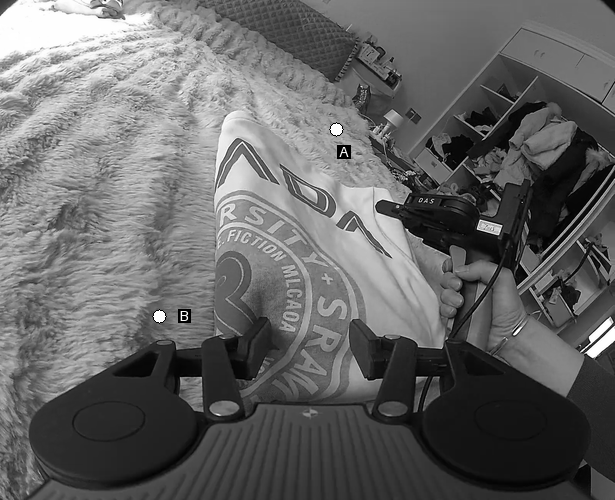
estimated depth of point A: 990 millimeters.
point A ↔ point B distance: 1006 millimeters.
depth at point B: 137 millimeters.
